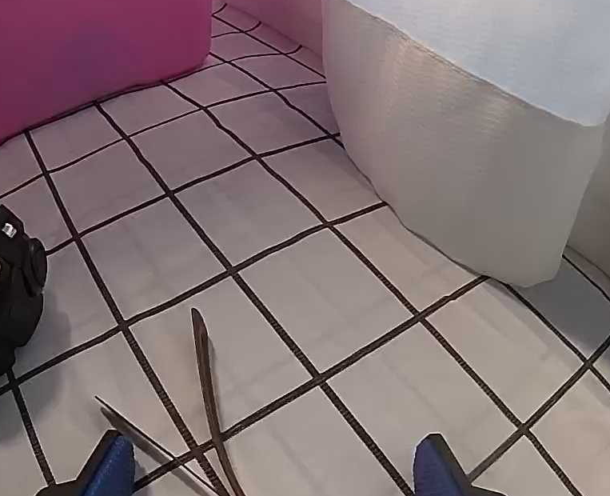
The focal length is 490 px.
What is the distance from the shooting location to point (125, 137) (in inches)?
8.25

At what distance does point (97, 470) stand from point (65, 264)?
0.292ft

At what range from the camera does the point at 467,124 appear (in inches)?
5.43

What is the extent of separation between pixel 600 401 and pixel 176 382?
0.132 meters

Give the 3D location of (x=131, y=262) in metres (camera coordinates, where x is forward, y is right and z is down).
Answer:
(0.158, -0.058, 0.004)

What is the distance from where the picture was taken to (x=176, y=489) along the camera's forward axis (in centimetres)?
10.8

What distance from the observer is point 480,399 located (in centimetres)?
13.0

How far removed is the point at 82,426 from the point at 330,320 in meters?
0.079

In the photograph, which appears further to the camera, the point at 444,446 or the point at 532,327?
the point at 532,327

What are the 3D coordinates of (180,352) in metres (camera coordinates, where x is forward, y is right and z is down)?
(0.136, -0.036, 0.030)

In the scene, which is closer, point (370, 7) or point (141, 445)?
point (141, 445)

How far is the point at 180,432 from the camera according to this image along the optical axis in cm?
11.8

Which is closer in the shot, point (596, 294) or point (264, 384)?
point (264, 384)

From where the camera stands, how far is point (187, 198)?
0.182 metres

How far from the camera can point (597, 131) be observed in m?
0.121

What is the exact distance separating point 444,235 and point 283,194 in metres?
0.061

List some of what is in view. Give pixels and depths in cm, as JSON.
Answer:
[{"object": "thin brown strap", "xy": [208, 386], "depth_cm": 12.8}]

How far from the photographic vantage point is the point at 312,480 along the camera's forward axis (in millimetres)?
112
